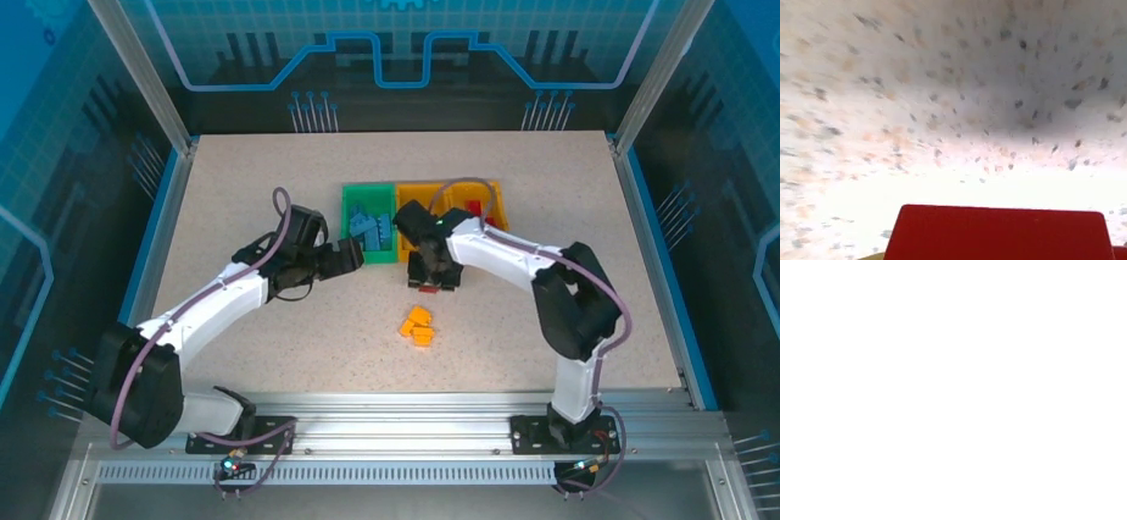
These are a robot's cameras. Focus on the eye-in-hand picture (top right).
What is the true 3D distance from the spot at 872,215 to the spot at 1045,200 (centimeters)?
approx 5.4 centimeters
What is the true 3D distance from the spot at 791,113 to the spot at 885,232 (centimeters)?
approx 4.6 centimeters
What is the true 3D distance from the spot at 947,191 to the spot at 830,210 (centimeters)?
approx 3.9 centimeters
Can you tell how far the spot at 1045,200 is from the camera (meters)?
0.139 meters.
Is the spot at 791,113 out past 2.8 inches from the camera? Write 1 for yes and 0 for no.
1
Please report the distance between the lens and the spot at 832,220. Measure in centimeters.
Somewhere near 15.4 centimeters.
